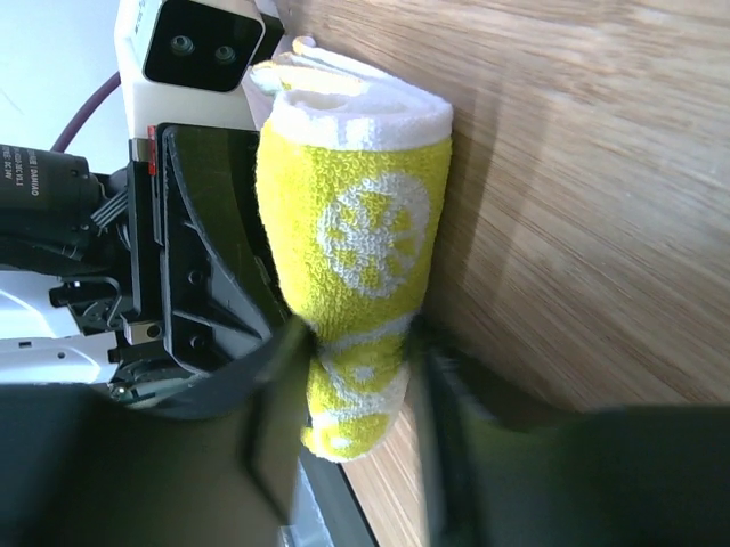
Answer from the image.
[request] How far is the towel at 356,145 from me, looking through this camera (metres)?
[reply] roughly 0.101 metres
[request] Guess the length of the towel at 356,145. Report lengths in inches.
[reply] roughly 5.4 inches
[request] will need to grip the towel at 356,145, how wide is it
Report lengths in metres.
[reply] roughly 0.045 metres
